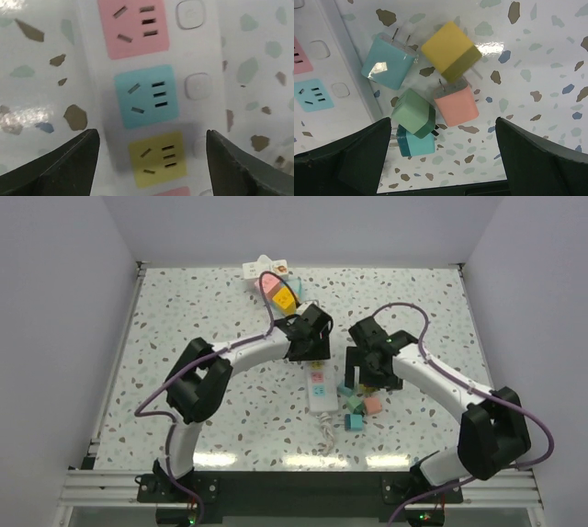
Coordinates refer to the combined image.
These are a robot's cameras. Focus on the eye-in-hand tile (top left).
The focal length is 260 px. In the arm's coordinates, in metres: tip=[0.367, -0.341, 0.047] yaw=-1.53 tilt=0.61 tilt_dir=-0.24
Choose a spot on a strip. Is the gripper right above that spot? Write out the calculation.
Strip: pixel (148, 64)
Where the gripper would land: (149, 129)
Gap right in the image ≈ 0.000 m
Gap up in the image ≈ 0.040 m
Image right, in the arm's axes = (cos(yaw), sin(yaw)) = (cos(-1.53), sin(-1.53)) = (0.041, -0.999)
Image up, in the arm's axes = (-sin(yaw), cos(yaw)) = (0.999, 0.041)
Move = gap right × image right + gap up × image up = 0.000 × (0.041, -0.999) + 0.040 × (0.999, 0.041) = (0.040, 0.002) m
Goal = tip + move = (0.367, -0.341) + (0.040, 0.002) = (0.407, -0.339) m
Distance to move = √(0.040² + 0.002²) = 0.040 m
Lined up (within 0.02 m)? 0.040 ≥ 0.02, so no
